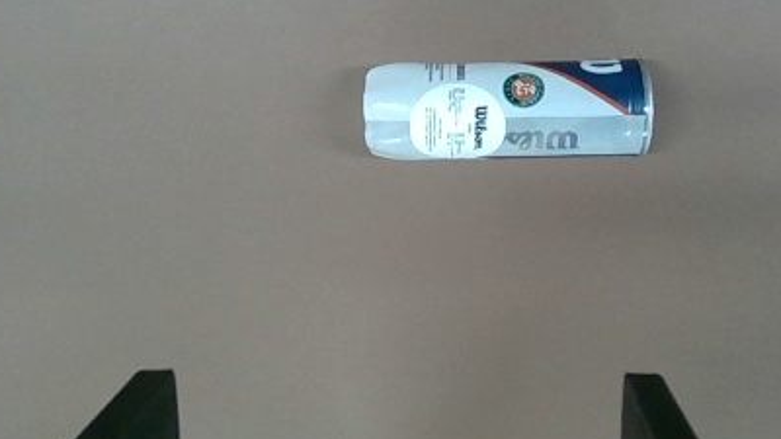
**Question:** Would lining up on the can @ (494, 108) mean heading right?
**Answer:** yes

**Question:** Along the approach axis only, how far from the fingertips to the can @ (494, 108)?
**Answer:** about 39.9 cm

